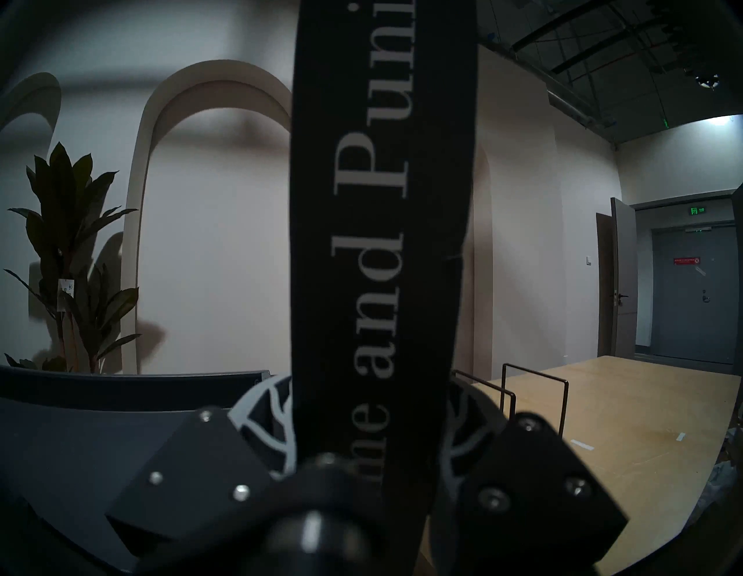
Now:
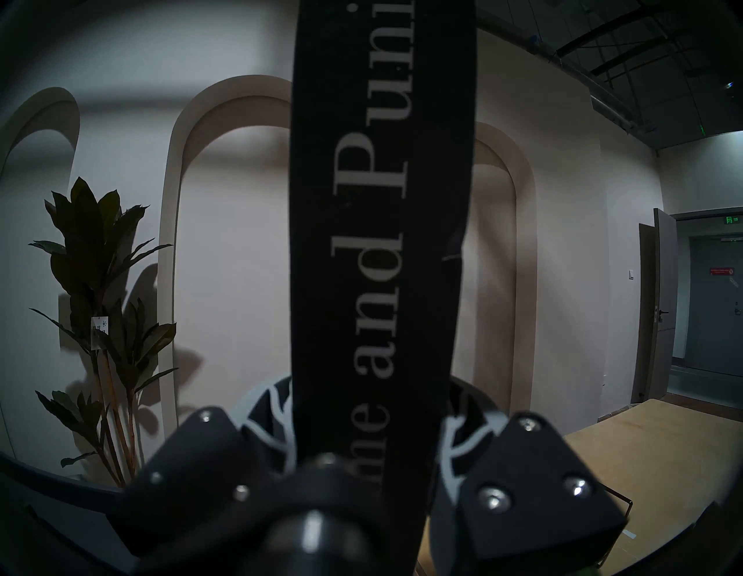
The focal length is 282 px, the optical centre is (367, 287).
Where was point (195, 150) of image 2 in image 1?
[164, 129]
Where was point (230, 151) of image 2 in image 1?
[198, 130]
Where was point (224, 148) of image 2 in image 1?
[192, 128]
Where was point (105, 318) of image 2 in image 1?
[71, 282]
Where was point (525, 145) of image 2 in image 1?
[480, 133]
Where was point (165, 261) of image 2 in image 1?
[130, 230]
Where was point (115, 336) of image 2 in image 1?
[80, 299]
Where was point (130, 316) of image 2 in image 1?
[95, 280]
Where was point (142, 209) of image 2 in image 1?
[112, 175]
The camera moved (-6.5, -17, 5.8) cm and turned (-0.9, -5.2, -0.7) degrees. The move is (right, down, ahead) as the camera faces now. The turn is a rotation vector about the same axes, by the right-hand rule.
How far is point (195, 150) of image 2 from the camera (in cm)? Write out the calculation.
Match in image 1: (164, 129)
Lens distortion: too large to triangulate
Estimated depth ≈ 132.6 cm
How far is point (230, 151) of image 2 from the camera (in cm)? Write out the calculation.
Match in image 1: (198, 130)
Lens distortion: too large to triangulate
Estimated depth ≈ 137.9 cm
